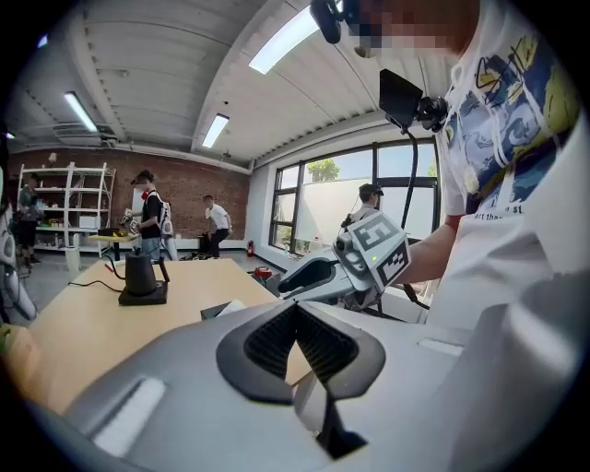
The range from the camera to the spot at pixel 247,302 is 542 millimeters.
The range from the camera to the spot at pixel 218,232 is 2717 millimeters.
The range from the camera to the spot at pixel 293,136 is 2529 millimeters.
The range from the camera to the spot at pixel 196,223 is 3338 millimeters.
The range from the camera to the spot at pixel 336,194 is 2449 millimeters.
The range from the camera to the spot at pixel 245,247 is 4304 millimeters.
